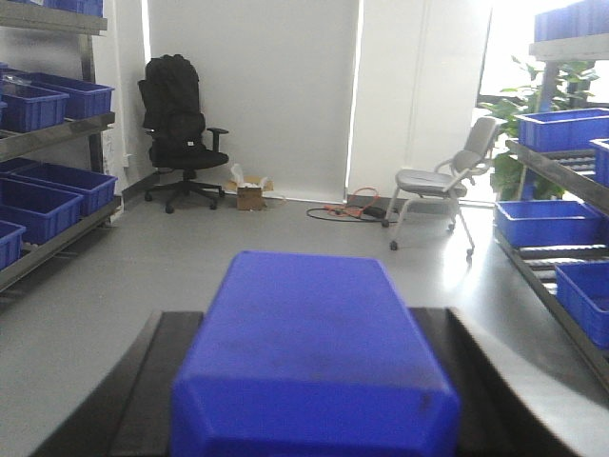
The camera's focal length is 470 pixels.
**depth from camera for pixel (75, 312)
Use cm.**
209.8

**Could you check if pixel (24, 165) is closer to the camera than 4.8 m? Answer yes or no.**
Yes.

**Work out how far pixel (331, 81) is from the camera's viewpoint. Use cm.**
361.4

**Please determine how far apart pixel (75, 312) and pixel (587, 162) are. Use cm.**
241.4

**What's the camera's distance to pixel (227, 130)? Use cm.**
381.2

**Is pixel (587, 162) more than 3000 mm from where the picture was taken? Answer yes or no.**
No.

